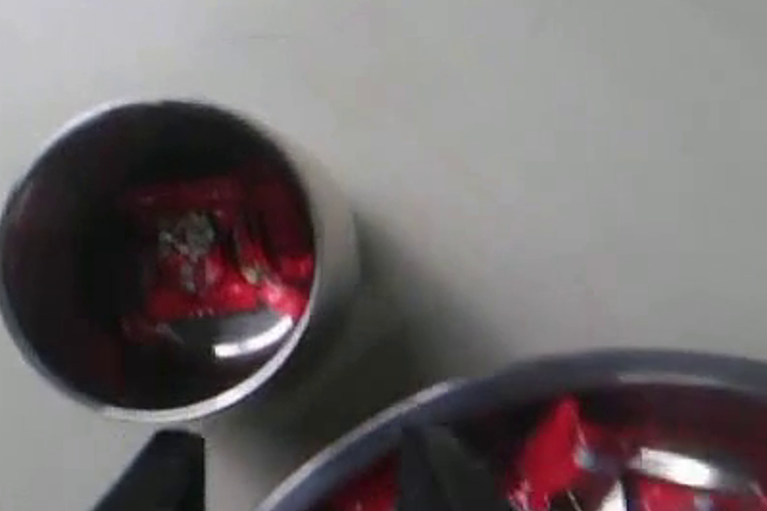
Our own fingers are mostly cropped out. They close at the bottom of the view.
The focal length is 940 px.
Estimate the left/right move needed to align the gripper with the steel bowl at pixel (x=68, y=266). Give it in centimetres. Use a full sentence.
The left/right displacement of the steel bowl at pixel (x=68, y=266) relative to the tool tip is 5.0 centimetres to the left.
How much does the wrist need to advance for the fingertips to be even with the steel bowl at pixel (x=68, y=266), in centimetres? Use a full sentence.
The approach depth from the fingertips to the steel bowl at pixel (x=68, y=266) is about 9.1 centimetres.
